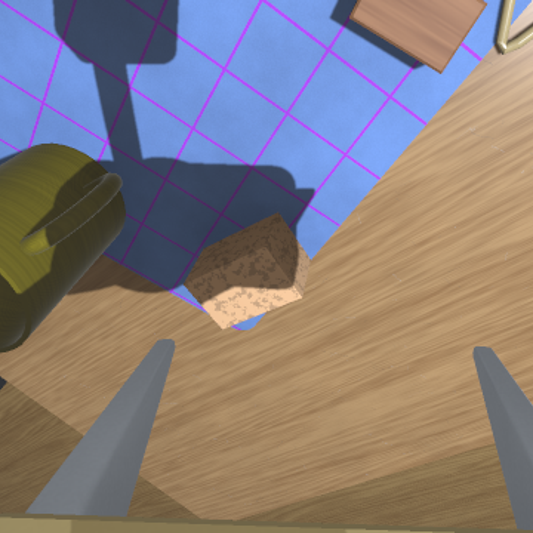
**Question:** What is the forward (approach-axis) distance from the jaw tips to the mug?
**Answer:** 3.9 in in the pointing direction.

**Question:** What's the fingertip-to-target distance if the target is the box at (249,273)?
**Answer:** I estimate 6.4 in.

**Question:** hand lined up w/ the block at (421,25) to within 1.6 in?
**Answer:** no

**Question:** how far forward must the claw go to be level with the block at (421,25)
**Answer:** 5.6 in forward.

